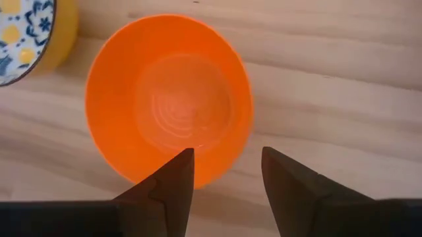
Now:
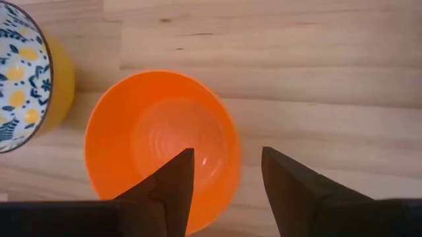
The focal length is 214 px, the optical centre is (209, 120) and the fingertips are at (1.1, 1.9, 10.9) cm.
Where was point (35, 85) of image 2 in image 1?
[32, 23]
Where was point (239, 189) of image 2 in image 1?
[241, 157]
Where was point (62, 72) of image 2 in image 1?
[65, 7]
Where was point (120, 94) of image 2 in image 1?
[128, 38]
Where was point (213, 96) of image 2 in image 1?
[232, 52]
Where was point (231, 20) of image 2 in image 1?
out of view
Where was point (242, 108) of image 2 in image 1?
[256, 74]
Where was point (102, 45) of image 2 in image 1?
out of view
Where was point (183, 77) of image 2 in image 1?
[199, 24]
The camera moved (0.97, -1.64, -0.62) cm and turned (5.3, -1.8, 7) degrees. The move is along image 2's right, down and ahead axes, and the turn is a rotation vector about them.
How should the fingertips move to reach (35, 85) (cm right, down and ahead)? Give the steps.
Same point in image 1: (32, 23)
Lens distortion: small
Without the rotation = (32, 23) rotated by (-5.3, 1.8, -7) degrees = (40, 68)
Shift in y = 68 − 85 = -17 px
Pixels from centre = 68 − 120 = -52 px
Depth = (focal length × move down − pixels from centre × move ahead) / shift = (214 × (-1.64) − (-52) × (-0.62)) / (-17) = (-350.96 − 32.24) / (-17) = -383.2 / (-17) = 22.5 cm
Right of the camera = (x − centre x) × depth / focal length = (35 − 209) × 22.5 / 214 = -18.3 cm
Down from the camera = (y − centre y) × depth / focal length = (85 − 120) × 22.5 / 214 = -3.7 cm
Offset = (right, down, depth) − fingertips = (-18.3, -3.7, 22.5) − (1.1, 1.9, 10.9) = (-19.4, -5.6, 11.6) cm
Between the fingers? no
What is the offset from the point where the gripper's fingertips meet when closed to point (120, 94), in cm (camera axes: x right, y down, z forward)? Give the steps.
Same point in image 1: (128, 38)
Lens distortion: small
Without the rotation = (128, 38) rotated by (-5.3, 1.8, -7) degrees = (130, 70)
Shift in y = 70 − 94 = -24 px
Pixels from centre = 70 − 120 = -50 px
Depth = (focal length × move down − pixels from centre × move ahead) / shift = (214 × (-1.64) − (-50) × (-0.62)) / (-24) = (-350.96 − 31) / (-24) = -381.96 / (-24) = 15.9 cm
Right of the camera = (x − centre x) × depth / focal length = (120 − 209) × 15.9 / 214 = -6.6 cm
Down from the camera = (y − centre y) × depth / focal length = (94 − 120) × 15.9 / 214 = -1.9 cm
Offset = (right, down, depth) − fingertips = (-6.6, -1.9, 15.9) − (1.1, 1.9, 10.9) = (-7.7, -3.8, 5.0) cm
Between the fingers? no
